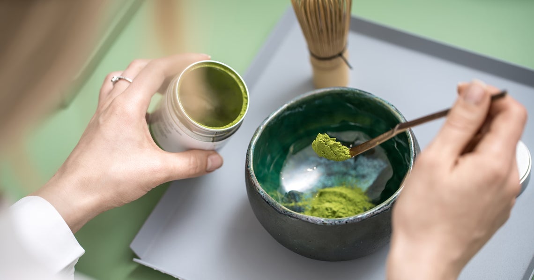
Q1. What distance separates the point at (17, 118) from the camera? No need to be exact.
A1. 0.35 m

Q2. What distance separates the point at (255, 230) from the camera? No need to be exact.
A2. 0.62 m

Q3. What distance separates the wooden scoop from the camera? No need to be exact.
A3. 0.50 m

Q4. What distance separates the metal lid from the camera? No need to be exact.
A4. 0.59 m

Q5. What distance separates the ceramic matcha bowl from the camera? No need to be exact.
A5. 0.62 m

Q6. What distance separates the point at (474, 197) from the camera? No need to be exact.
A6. 0.45 m

